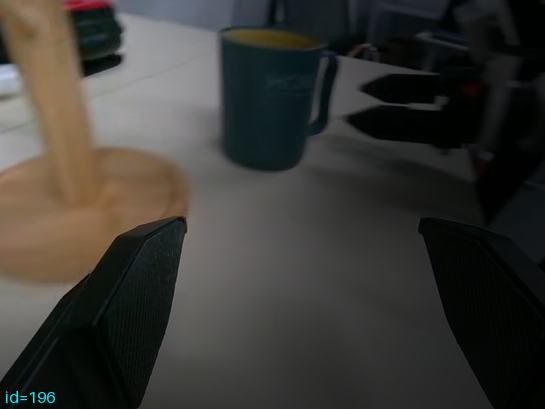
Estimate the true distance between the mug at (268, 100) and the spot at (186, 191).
8.6 cm or so.
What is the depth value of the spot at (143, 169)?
Looks like 24.6 cm.
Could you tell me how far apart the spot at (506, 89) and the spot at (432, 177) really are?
It comes to 9.7 cm.
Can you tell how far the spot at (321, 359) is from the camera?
15.4 cm, roughly.
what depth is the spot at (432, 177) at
About 30.7 cm.
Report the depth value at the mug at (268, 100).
24.4 cm or so.
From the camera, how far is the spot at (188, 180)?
It's about 26.2 cm away.
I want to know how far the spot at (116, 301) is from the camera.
6.1 cm from the camera.
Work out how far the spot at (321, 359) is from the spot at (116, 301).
roughly 11.7 cm
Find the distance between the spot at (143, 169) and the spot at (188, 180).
About 3.3 cm apart.
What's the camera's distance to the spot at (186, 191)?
Close to 23.3 cm.
